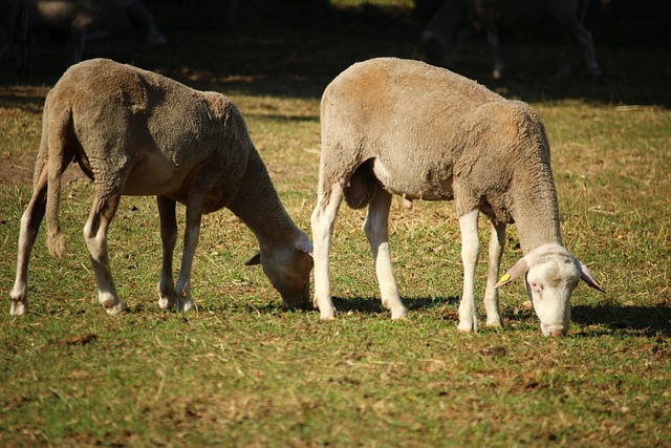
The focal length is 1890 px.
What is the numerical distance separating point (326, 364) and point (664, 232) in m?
8.02

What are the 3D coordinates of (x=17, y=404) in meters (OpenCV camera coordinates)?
(-1.55, 0.88, 9.24)

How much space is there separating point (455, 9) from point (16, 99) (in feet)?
45.1

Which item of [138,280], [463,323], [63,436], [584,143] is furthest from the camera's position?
[584,143]

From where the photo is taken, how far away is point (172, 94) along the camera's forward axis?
1248cm

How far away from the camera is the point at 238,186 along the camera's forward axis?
13.5 metres

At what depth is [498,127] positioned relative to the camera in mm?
11969

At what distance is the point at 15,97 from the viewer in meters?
26.9

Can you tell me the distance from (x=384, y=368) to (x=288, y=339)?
113 cm

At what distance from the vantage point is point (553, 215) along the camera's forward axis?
39.1 feet

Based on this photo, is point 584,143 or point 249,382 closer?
point 249,382

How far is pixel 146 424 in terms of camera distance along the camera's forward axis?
876 cm

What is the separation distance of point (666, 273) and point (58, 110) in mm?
6212

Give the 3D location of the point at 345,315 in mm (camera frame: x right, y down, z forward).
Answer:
(68, 625, 12977)

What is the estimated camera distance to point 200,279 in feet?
48.6

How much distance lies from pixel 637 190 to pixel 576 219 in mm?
3208

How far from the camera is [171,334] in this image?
11.4 meters

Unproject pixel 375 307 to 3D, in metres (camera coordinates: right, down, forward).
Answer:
(0.29, 0.61, 13.68)

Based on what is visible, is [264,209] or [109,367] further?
[264,209]

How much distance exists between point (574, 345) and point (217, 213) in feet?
24.0

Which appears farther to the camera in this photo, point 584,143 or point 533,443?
point 584,143

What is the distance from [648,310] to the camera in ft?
46.1

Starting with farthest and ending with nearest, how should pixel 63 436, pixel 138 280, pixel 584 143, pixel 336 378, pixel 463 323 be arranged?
pixel 584 143 > pixel 138 280 > pixel 463 323 > pixel 336 378 > pixel 63 436
